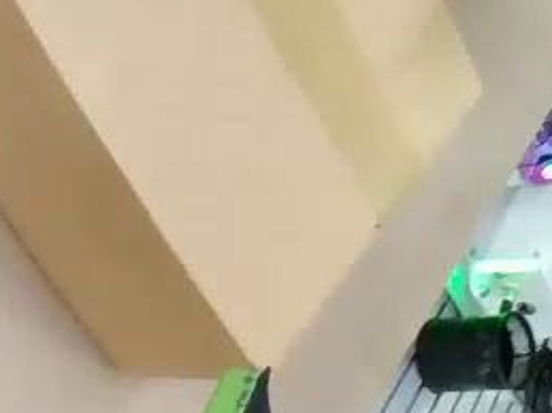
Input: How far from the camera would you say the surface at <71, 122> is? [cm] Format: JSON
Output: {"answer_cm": 26.9}
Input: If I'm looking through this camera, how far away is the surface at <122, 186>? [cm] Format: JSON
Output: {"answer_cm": 27.4}
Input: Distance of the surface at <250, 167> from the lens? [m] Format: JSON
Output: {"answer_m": 0.311}
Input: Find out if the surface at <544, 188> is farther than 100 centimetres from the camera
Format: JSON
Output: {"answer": false}
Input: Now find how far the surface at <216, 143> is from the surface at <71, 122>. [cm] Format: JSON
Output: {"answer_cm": 5.9}
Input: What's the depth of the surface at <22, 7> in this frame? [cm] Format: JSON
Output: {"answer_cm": 24.8}
